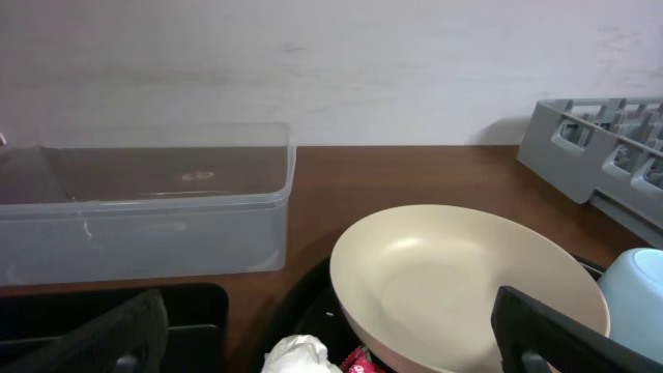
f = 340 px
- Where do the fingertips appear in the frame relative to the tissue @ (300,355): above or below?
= above
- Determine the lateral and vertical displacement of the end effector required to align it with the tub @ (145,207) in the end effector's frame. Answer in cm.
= left: 15.3, down: 6.3
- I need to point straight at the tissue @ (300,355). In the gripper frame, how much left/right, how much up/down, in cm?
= left: 1.9, down: 11.6
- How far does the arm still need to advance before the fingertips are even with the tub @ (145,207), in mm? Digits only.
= 168
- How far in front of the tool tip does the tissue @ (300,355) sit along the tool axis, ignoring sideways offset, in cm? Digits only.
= 7.2
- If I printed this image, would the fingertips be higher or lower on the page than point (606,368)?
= higher
